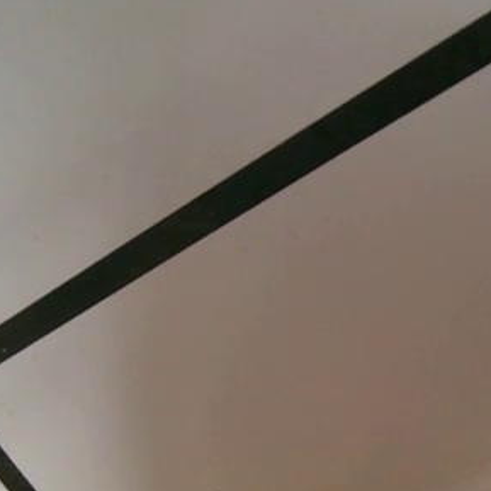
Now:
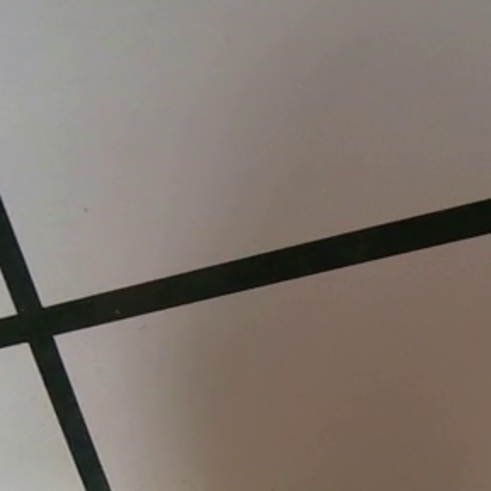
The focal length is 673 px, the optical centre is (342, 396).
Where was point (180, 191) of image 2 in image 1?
[13, 208]
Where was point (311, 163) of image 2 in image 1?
[127, 136]
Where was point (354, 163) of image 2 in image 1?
[169, 122]
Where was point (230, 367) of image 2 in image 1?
[128, 378]
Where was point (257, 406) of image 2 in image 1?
[169, 411]
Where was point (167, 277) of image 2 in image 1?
[35, 302]
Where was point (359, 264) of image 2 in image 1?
[215, 231]
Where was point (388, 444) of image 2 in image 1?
[314, 416]
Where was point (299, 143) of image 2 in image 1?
[107, 118]
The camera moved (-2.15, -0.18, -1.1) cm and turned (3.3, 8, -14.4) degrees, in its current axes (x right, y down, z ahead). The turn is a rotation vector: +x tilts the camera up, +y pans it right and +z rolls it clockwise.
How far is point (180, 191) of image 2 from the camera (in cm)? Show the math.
Same point in image 1: (13, 208)
Lens distortion: small
Corrected for the turn = (13, 208) rotated by (-3.3, -8, 14.4) degrees = (-46, 144)
Shift in x = -46 - 180 = -226 px
Pixels from centre = -46 - 342 = -388 px
Depth = (focal length * move right - pixels from centre * move ahead) / shift = (673 * (-2.15) - (-388) * (-1.1)) / (-226) = (-1446.95 - 426.8) / (-226) = -1873.75 / (-226) = 8.3 cm
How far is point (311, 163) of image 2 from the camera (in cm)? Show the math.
Same point in image 1: (127, 136)
Lens distortion: small
Corrected for the turn = (127, 136) rotated by (-3.3, -8, 14.4) degrees = (96, 110)
Shift in x = 96 - 311 = -215 px
Pixels from centre = 96 - 342 = -246 px
Depth = (focal length * move right - pixels from centre * move ahead) / shift = (673 * (-2.15) - (-246) * (-1.1)) / (-215) = (-1446.95 - 270.6) / (-215) = -1717.55 / (-215) = 8.0 cm
